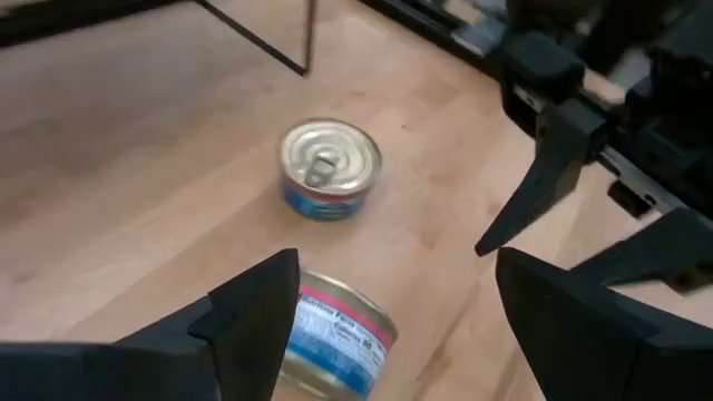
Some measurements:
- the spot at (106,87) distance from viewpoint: 35.1cm
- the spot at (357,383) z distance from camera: 17.7cm
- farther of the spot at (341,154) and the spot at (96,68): the spot at (96,68)
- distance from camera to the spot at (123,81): 36.0cm
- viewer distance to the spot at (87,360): 3.5cm
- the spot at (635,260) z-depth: 14.9cm
